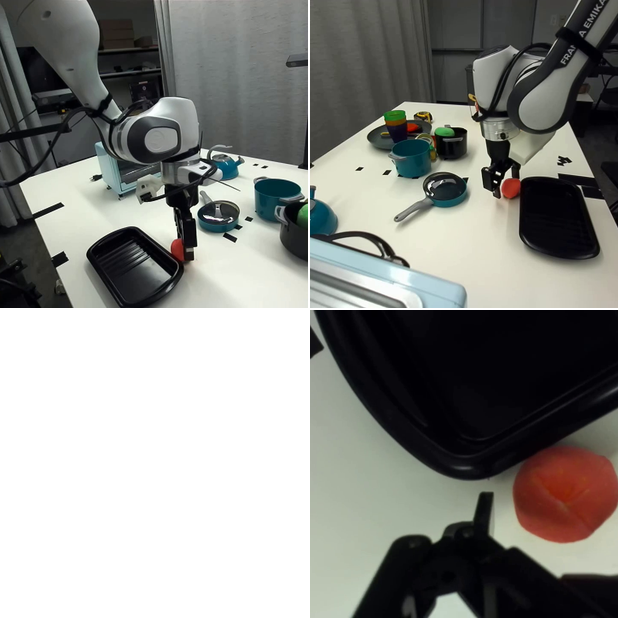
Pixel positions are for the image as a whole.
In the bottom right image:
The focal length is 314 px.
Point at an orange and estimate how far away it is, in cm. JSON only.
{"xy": [566, 493], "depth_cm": 13.4}
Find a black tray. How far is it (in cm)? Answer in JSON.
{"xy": [474, 464], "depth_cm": 16.2}
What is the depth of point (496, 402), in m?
0.178
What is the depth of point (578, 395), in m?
0.151
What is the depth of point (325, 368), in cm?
19.5
